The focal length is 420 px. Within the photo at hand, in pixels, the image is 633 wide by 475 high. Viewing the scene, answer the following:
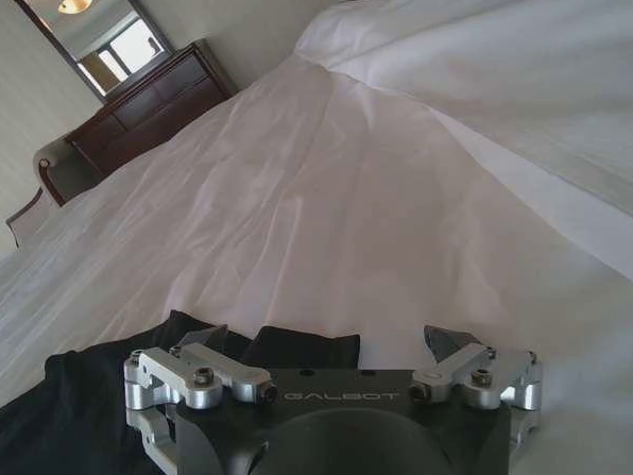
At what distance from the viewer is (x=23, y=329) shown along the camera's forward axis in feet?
1.96

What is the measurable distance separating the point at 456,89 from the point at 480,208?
0.12 metres

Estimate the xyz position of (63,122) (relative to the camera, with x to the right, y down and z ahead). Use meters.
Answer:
(-2.018, -0.915, 3.254)

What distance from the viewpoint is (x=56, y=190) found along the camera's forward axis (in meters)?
2.79

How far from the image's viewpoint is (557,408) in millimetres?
151

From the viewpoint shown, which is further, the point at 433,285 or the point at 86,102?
the point at 86,102

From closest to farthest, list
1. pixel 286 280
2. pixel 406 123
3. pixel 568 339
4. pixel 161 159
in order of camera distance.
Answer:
pixel 568 339
pixel 286 280
pixel 406 123
pixel 161 159

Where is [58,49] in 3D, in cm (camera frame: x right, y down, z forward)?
(-187.7, -137.2, 297.4)

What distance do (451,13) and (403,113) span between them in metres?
0.11

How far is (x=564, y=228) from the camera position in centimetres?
20.0

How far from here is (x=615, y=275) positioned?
17.2 centimetres

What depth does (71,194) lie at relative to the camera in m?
2.89

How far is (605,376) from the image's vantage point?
5.82 inches

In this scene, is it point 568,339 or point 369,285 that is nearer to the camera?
point 568,339

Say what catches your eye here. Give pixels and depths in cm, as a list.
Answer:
- T-shirt (78, 394): 36.7 cm

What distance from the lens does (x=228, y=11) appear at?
3.04 meters

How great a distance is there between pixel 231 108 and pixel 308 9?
2.31m

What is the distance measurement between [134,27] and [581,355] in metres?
3.56
